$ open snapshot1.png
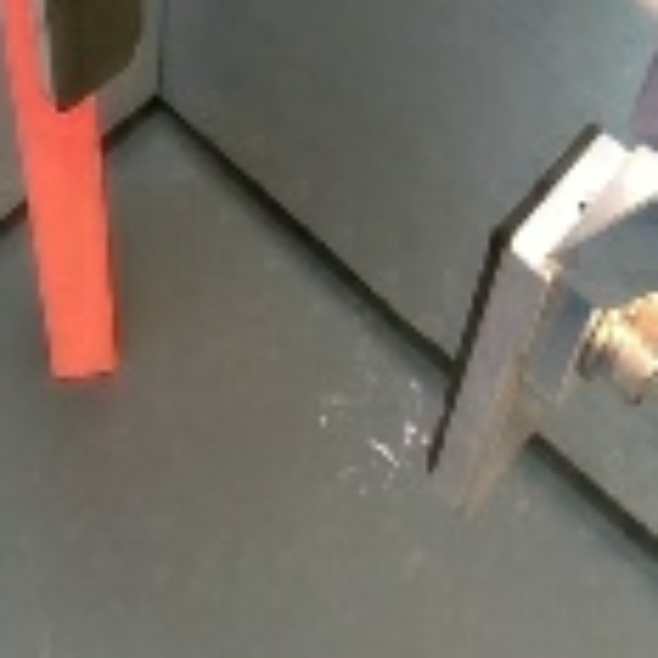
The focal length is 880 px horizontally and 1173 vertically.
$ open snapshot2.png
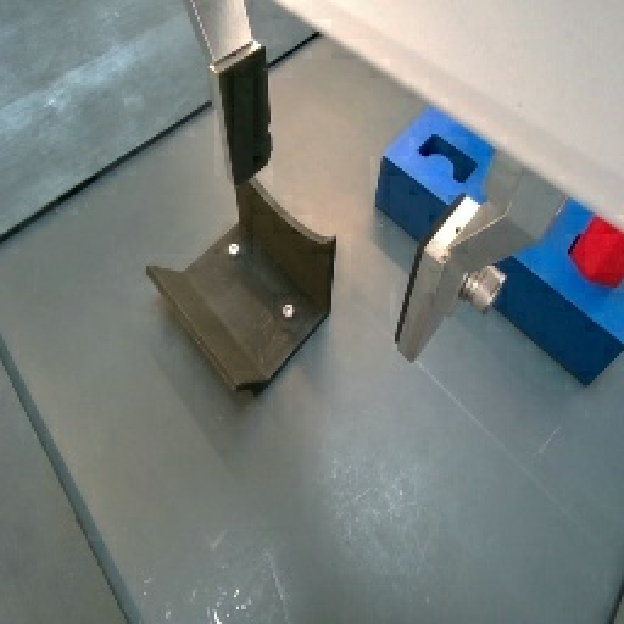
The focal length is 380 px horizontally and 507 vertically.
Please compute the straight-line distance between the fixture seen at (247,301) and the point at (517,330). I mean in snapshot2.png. approx. 24.2cm
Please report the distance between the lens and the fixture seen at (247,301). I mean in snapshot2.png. approx. 34.2cm
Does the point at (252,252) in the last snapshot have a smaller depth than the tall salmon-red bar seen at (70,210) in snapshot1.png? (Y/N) N
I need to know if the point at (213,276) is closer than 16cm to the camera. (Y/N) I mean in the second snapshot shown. N
